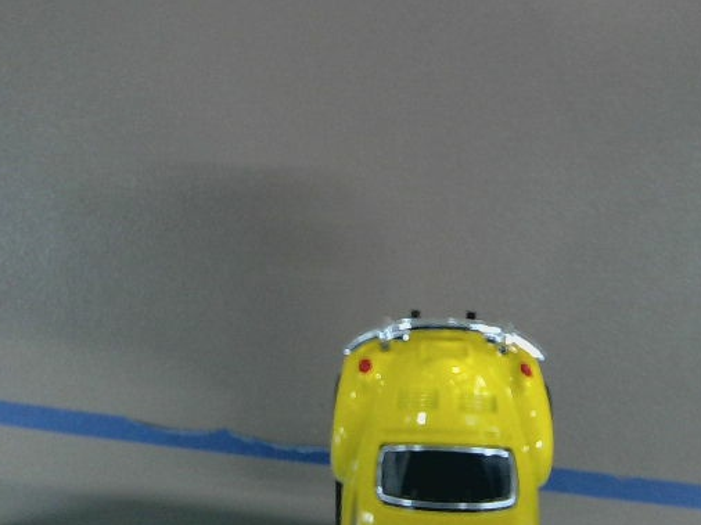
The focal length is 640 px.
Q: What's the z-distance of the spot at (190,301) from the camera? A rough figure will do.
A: 23 centimeters
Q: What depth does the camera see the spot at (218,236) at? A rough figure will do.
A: 22 centimeters
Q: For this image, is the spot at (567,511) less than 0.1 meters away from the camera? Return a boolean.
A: false
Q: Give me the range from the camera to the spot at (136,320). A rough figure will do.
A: 24 centimeters
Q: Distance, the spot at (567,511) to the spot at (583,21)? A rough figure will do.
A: 17 centimeters
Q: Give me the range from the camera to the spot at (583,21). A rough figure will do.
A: 20 centimeters
